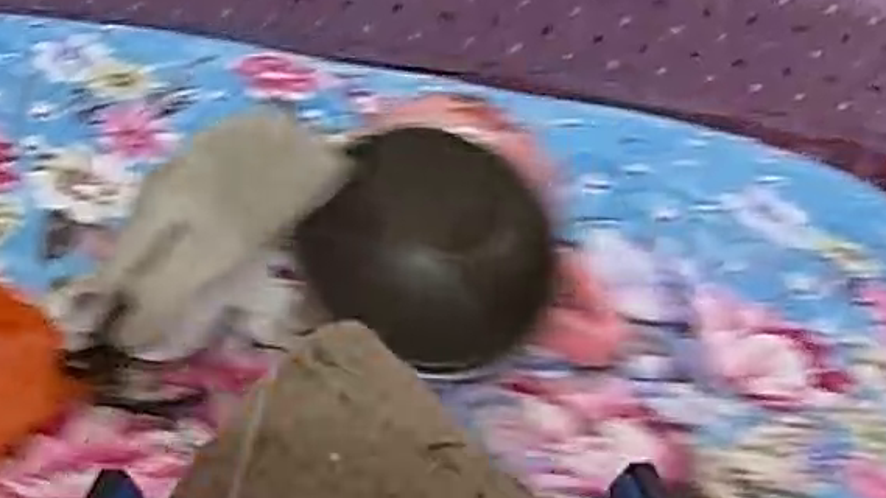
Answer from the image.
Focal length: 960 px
Query: Taking min over x of the image's centre point and the grey cloth at (214,221), which would be picked, the centre or the object?
Result: The object.
Query: Gust hitting the grey cloth at (214,221) on its centre-facing side: would it move left or right in the photo?
Result: Left.
